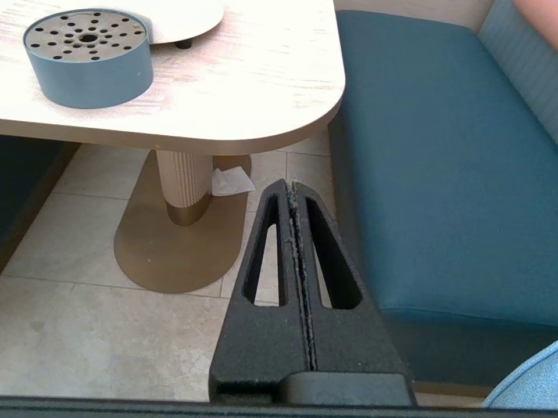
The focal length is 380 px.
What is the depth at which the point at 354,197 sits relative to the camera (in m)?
0.819

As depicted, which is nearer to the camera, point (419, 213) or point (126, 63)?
point (126, 63)

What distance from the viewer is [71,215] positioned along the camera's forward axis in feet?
3.696

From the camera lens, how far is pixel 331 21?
22.02 inches

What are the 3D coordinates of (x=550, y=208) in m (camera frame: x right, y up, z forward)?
(0.529, 0.002, 0.765)

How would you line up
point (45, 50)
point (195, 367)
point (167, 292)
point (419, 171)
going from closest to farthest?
point (45, 50), point (419, 171), point (195, 367), point (167, 292)

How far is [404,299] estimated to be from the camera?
2.031 ft

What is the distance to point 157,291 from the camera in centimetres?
100.1

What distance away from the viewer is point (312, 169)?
142.1 centimetres

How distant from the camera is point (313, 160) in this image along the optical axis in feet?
4.766

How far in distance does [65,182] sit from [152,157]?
11.83 inches

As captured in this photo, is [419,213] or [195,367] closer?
[419,213]

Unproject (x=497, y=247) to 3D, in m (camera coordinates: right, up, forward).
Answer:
(0.385, -0.068, 0.687)

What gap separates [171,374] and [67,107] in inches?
28.03

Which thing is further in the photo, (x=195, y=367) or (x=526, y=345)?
(x=195, y=367)

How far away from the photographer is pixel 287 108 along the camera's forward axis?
40.0cm

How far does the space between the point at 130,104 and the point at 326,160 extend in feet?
3.712

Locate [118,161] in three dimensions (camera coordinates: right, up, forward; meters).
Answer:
(-0.575, 0.170, 1.301)

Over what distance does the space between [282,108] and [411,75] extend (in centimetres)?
79.8

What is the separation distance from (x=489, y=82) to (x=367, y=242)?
0.691 meters

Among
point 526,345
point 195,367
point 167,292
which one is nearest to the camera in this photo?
point 526,345

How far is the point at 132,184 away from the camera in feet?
4.066

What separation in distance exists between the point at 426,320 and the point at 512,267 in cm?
18.0
